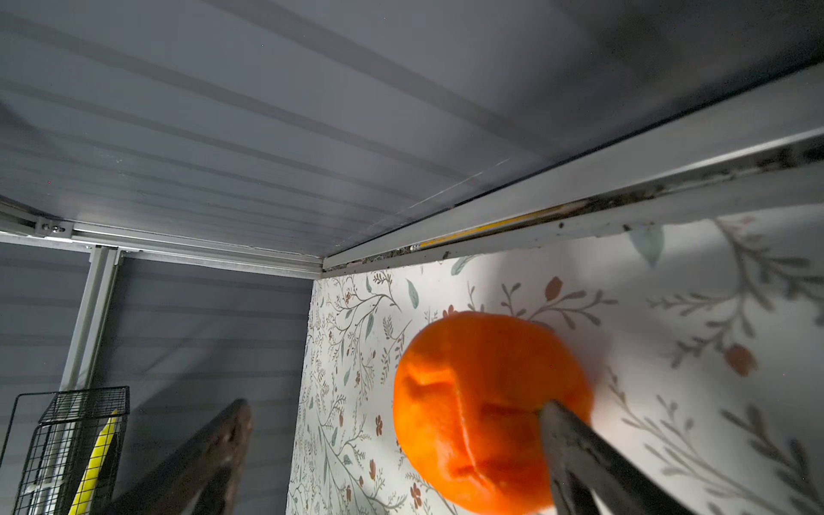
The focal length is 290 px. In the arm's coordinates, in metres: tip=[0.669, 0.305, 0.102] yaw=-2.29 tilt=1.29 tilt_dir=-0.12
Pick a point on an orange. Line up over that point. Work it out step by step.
Orange: at (485, 367)
Spot straight below the gripper: (437, 414)
Error right in the image ≈ 0.013 m
Error up in the image ≈ 0.014 m
Image right, in the arm's axes = (cos(yaw), sin(yaw)) = (cos(-2.29), sin(-2.29)) = (-0.659, -0.752)
Image up, in the arm's axes = (-sin(yaw), cos(yaw)) = (0.752, -0.659)
Move = error right · image right + error up · image up = 0.013 · (-0.659, -0.752) + 0.014 · (0.752, -0.659) = (0.002, -0.019) m
Goal = tip + move = (0.669, 0.305) + (0.002, -0.019) = (0.671, 0.286) m
Distance to move = √(0.002² + (-0.019)²) = 0.019 m
Lined up before moving (within 0.02 m)? 0.019 < 0.02, so yes
